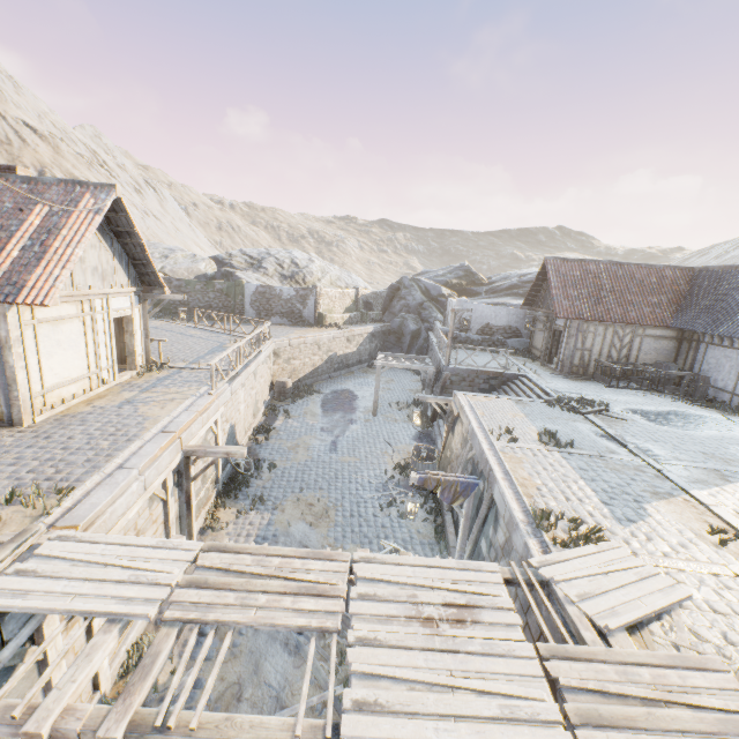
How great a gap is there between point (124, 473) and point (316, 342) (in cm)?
1886

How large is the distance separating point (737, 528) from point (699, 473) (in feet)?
9.56

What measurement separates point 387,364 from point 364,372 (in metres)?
10.3

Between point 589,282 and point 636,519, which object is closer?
point 636,519

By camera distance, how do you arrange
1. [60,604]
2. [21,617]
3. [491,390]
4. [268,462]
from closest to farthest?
[60,604] → [21,617] → [268,462] → [491,390]

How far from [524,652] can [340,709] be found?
4.39 metres

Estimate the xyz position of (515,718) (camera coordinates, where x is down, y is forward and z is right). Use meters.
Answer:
(3.20, 3.39, 1.34)

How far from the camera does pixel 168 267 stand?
99.2 ft

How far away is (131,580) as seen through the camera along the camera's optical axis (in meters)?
4.51

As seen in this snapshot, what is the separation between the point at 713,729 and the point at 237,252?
42.5 meters

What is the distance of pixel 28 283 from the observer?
27.1 feet

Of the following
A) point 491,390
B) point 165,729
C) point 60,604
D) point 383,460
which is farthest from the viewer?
point 491,390

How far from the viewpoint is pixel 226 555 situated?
16.6 ft

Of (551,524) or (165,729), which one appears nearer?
(165,729)

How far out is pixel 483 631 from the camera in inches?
165

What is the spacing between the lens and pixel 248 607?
170 inches

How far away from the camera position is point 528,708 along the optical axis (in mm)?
3469

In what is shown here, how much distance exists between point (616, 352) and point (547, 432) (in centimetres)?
1091

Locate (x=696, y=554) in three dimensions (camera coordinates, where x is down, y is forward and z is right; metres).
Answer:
(3.12, 6.22, 5.51)

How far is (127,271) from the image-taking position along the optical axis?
12477mm

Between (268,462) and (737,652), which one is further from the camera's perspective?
(268,462)

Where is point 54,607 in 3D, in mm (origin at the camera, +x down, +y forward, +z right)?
(2627, 4070, -3466)

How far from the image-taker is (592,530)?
6.50 metres
